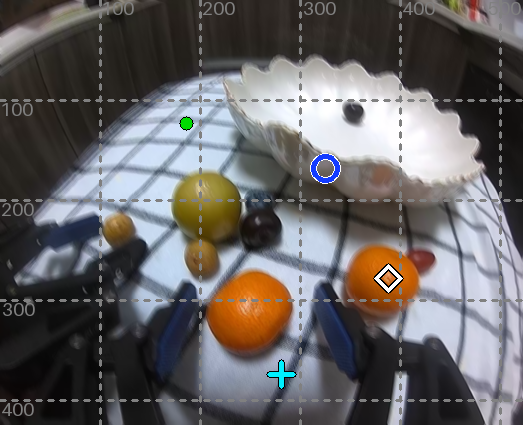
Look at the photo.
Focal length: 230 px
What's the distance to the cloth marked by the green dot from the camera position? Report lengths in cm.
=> It's about 27.2 cm away.
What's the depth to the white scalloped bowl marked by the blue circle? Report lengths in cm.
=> The depth is 13.8 cm.
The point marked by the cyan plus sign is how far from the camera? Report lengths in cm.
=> Roughly 10.1 cm.
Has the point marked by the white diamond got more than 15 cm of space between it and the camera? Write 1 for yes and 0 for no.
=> 0
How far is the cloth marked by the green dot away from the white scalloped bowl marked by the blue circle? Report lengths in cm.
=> Roughly 21.2 cm in a straight line.
